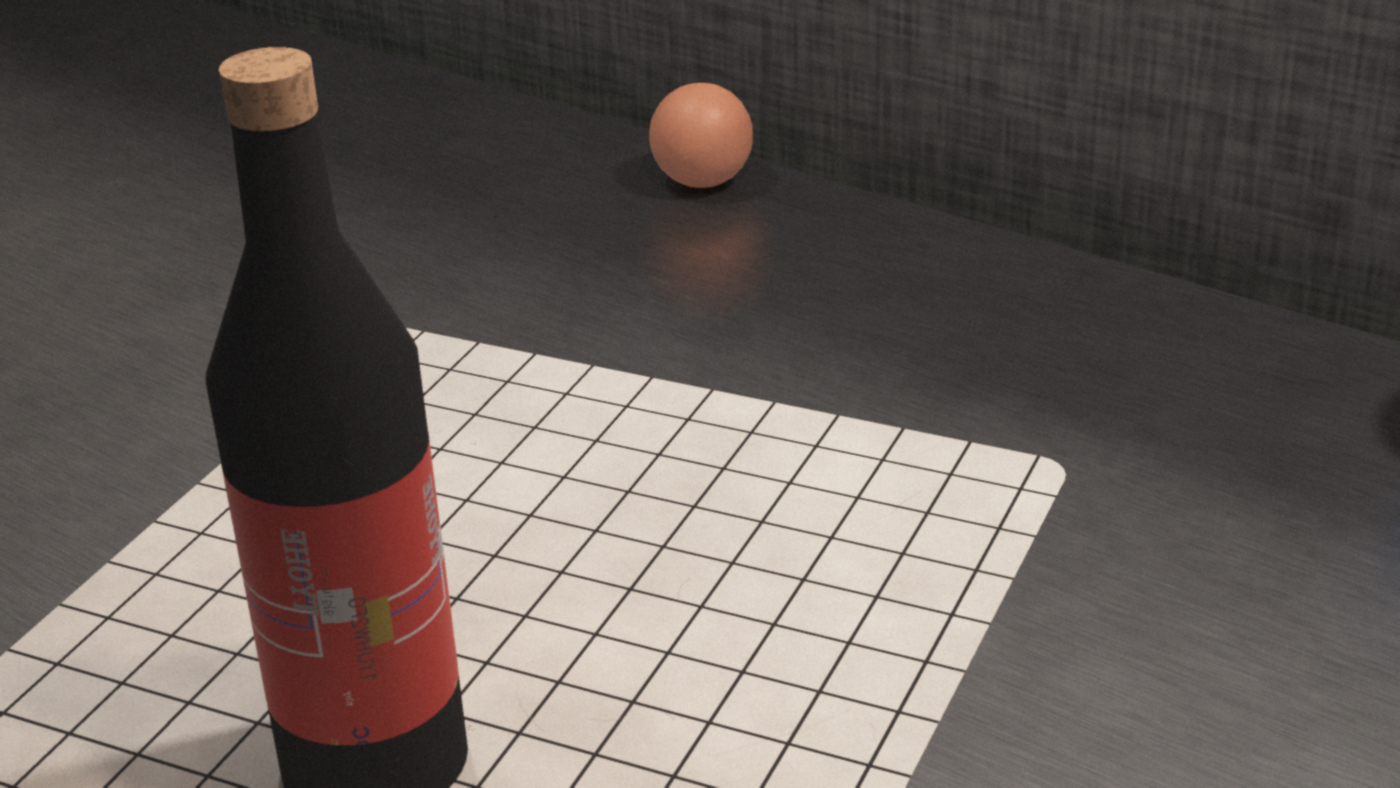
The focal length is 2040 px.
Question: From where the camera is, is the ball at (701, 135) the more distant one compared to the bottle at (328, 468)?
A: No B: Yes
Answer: B

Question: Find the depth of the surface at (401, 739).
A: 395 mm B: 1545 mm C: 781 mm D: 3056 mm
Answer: C

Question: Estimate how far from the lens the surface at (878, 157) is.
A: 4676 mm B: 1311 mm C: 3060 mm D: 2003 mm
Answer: B

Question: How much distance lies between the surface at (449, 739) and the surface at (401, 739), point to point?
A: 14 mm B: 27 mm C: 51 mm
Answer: B

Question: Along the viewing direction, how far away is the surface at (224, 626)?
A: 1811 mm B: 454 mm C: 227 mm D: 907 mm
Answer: D

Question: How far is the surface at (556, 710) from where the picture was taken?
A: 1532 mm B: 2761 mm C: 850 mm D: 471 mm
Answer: C

